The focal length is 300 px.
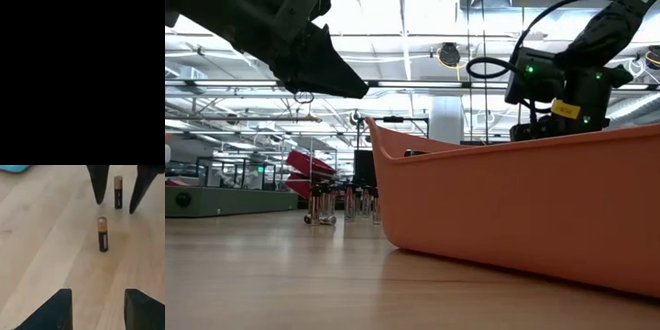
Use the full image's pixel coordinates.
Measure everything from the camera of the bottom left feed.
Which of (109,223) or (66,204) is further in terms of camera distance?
(66,204)

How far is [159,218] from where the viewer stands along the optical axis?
1.236 feet

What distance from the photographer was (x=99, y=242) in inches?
13.25

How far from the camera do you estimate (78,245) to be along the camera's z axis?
0.354 metres

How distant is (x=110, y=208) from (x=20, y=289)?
16.2 cm

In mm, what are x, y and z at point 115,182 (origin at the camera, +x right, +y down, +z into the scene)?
(40, -80, 374)

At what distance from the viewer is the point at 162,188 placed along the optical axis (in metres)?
0.420

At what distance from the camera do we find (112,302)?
293 mm

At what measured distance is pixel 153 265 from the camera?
32.3cm

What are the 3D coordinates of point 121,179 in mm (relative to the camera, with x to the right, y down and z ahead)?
(47, -82, 372)

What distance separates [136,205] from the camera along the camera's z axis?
37.4cm

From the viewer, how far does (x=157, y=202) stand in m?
0.400

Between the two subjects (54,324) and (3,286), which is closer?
(54,324)

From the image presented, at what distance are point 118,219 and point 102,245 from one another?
59 millimetres

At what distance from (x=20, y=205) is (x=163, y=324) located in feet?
1.207

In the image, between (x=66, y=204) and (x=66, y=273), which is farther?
(x=66, y=204)

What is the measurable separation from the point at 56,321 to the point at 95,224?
305 millimetres
